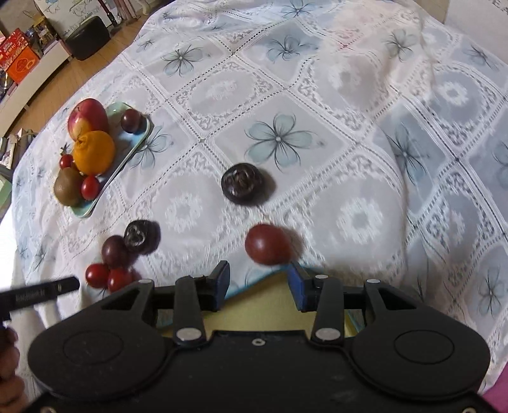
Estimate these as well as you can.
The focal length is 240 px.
the on-screen vertical direction for getting the gold tray located at (x=254, y=317) to the dark wrinkled fruit located at (x=242, y=182) is up
Sliding the red plum over to the gold tray located at (x=254, y=317) would move it in the image in this vertical direction: down.
